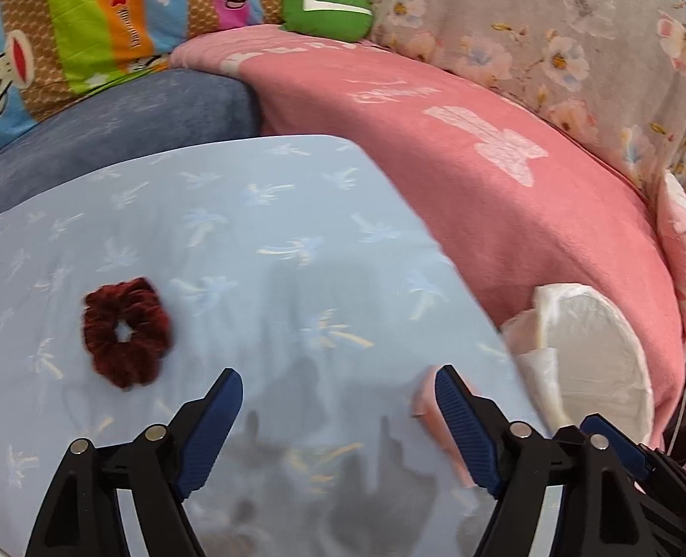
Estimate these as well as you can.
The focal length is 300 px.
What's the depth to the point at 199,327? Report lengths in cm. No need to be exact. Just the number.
20
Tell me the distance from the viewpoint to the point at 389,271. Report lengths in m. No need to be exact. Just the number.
0.27
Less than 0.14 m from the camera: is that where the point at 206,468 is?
Yes.
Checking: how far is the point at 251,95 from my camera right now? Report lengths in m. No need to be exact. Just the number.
0.58
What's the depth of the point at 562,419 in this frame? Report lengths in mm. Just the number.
181
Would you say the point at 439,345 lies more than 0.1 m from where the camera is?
Yes.
